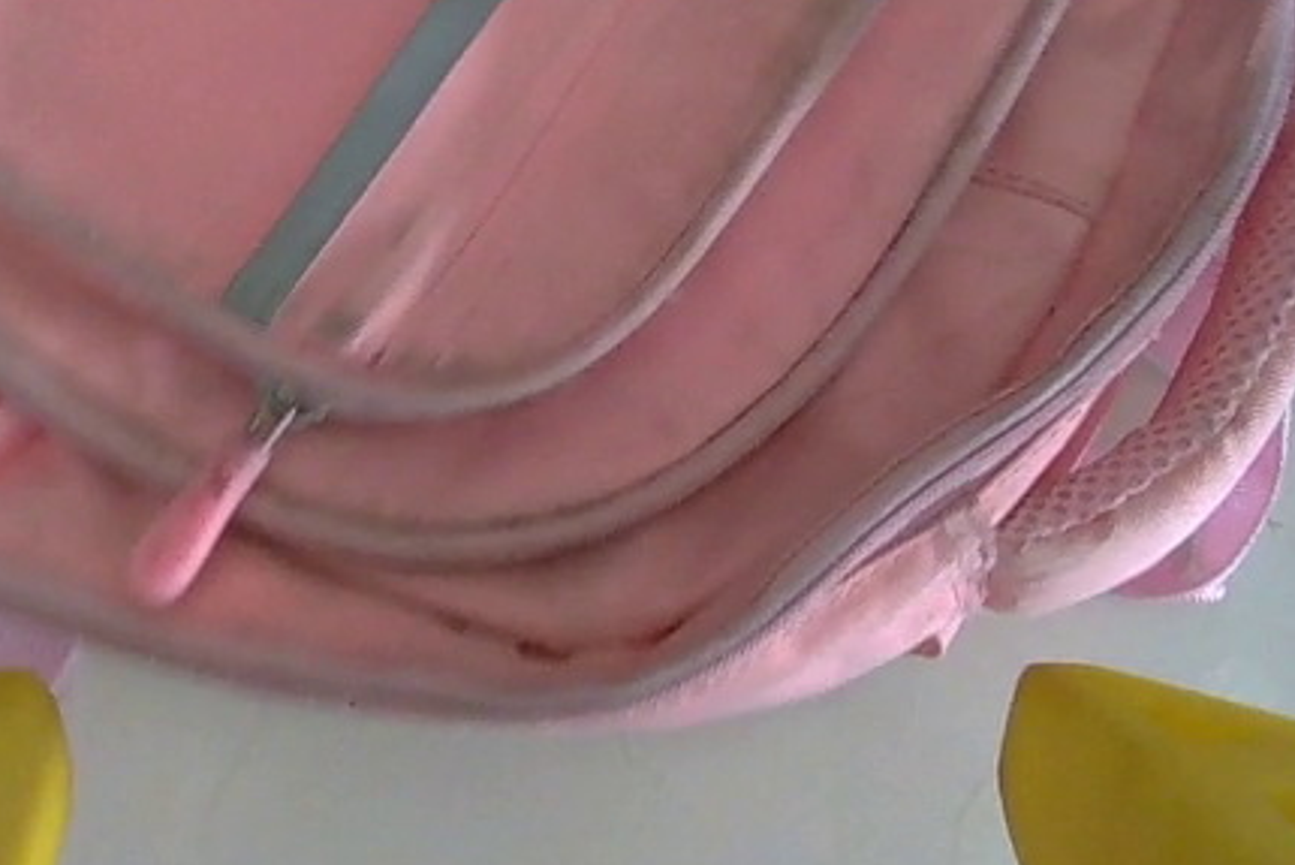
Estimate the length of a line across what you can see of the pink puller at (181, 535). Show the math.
Actual size: about 2.9 cm
Edges: (139, 603), (232, 456)
Size in pixels = sqrt((232 - 139)^2 + (603 - 456)^2) = 174 px
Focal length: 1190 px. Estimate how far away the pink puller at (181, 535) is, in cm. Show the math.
Depth = focal length * actual size / size in pixels = 1190 * 2.9 / 174 = 19.8 cm
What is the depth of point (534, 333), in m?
0.191
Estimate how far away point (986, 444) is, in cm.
18.6
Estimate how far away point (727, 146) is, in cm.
20.1
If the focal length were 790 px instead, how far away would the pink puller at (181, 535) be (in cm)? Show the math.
Depth = focal length * actual size / size in pixels = 790 * 2.9 / 174 = 13.2 cm
